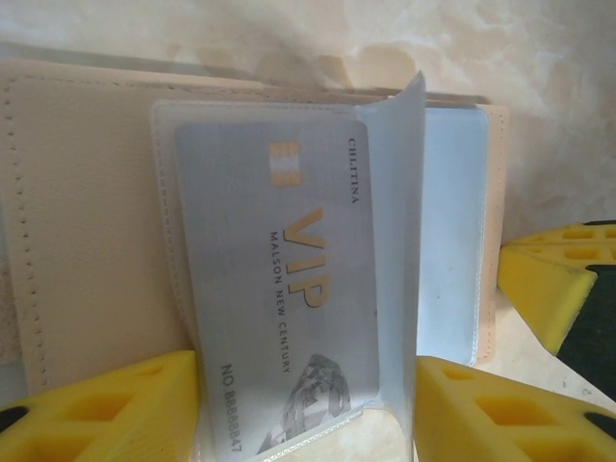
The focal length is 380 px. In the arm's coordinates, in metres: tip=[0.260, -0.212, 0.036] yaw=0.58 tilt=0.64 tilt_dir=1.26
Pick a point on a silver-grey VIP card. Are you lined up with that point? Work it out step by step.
Silver-grey VIP card: pixel (280, 290)
Going straight down, the gripper lands at: (295, 365)
Error right in the image ≈ -0.004 m
Error up in the image ≈ 0.021 m
Image right, in the arm's axes = (cos(yaw), sin(yaw)) = (cos(0.58), sin(0.58)) = (0.836, 0.548)
Image up, in the arm's axes = (-sin(yaw), cos(yaw)) = (-0.548, 0.836)
Move = error right × image right + error up × image up = -0.004 × (0.836, 0.548) + 0.021 × (-0.548, 0.836) = (-0.015, 0.015) m
Goal = tip + move = (0.260, -0.212) + (-0.015, 0.015) = (0.245, -0.197) m
Distance to move = √((-0.015)² + 0.015²) = 0.021 m
Lined up (within 0.02 m)? 0.021 ≥ 0.02, so no
